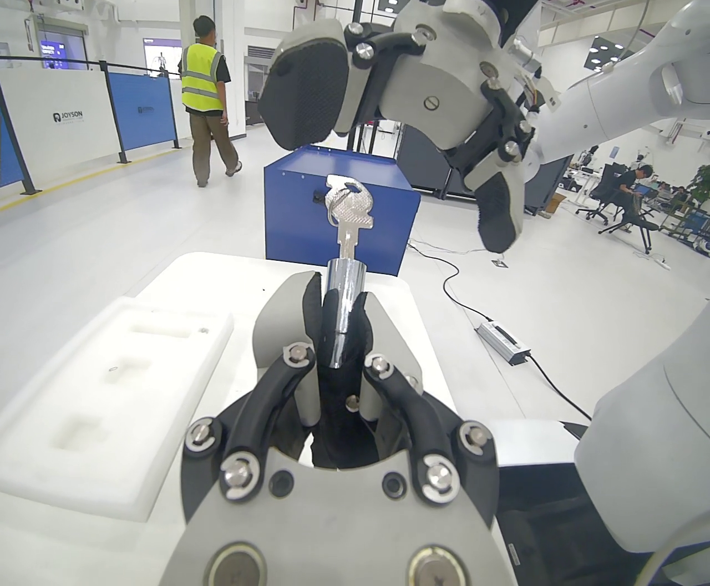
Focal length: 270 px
<question>Report the depth difference of point [54, 232] with respect to the table located at [212, 278]. In feet, please.</question>
<answer>3.9 ft.</answer>
<question>Report the depth difference of point [574, 370] with respect to point [136, 319]. In feet, please.</question>
<answer>3.2 ft.</answer>
<question>Report the depth difference of point [73, 140] with respect to point [208, 349]. In feet, please.</question>
<answer>7.4 ft.</answer>
<question>Report the depth difference of point [156, 46] with respect to point [80, 150]. In feet, please.</question>
<answer>5.2 ft.</answer>
<question>From point [136, 319], how far is the table located at [212, 278] in feet?</question>
<answer>0.7 ft.</answer>
<question>Please give distance of point [73, 140] from point [80, 150]. In feet, please.</question>
<answer>0.5 ft.</answer>
<question>Estimate the true distance between point [156, 46] and point [574, 370]. In feet, please.</question>
<answer>24.3 ft.</answer>
